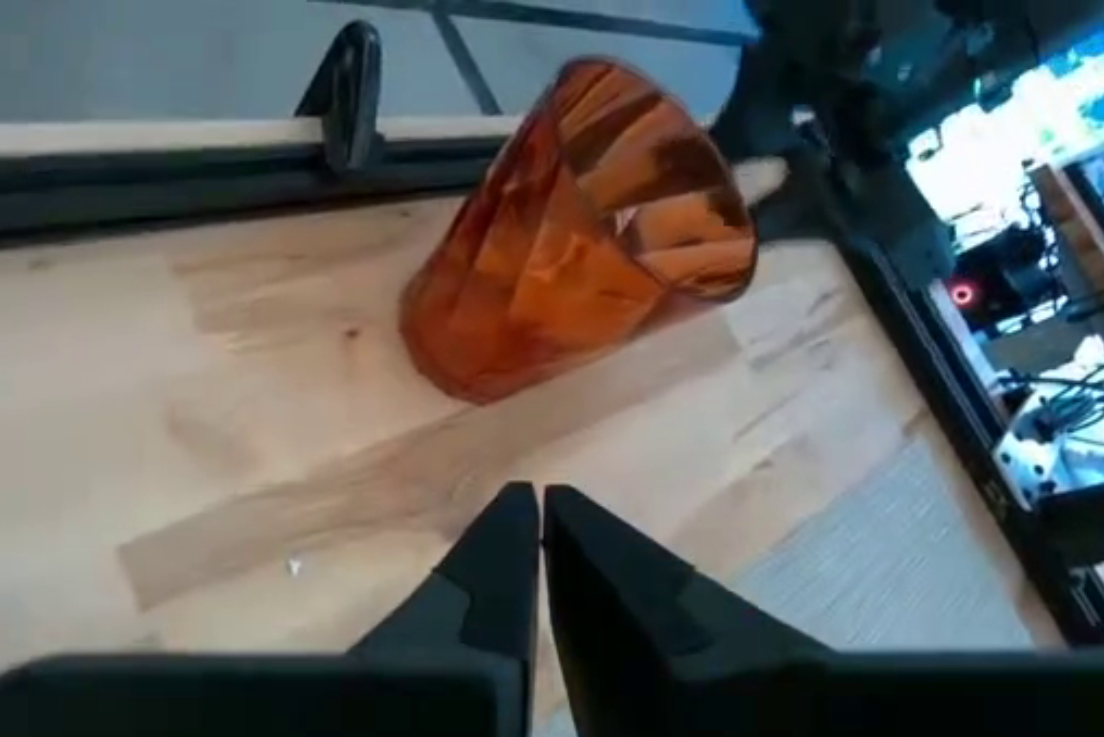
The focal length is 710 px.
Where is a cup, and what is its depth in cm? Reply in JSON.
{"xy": [570, 229], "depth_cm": 21.3}
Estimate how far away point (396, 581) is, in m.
0.243
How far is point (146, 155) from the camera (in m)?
0.242
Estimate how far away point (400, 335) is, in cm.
28.4
